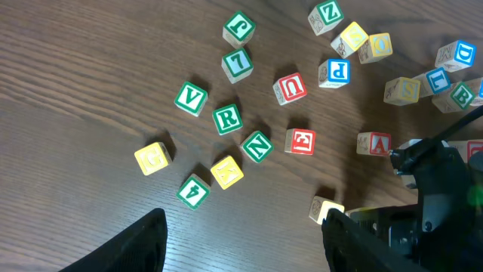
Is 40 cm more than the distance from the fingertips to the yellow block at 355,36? Yes.
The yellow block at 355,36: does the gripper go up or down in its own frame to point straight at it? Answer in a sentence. Shift up.
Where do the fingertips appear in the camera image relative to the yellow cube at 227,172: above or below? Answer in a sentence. In the camera image, the fingertips are below the yellow cube at 227,172.
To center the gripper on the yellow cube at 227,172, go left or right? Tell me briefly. Left!
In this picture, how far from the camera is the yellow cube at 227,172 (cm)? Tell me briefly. Somewhere near 29.4 cm.
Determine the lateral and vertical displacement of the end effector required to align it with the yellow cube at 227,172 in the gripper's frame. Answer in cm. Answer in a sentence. Shift 1.8 cm left and 9.6 cm down.
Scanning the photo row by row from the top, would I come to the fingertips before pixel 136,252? Yes.
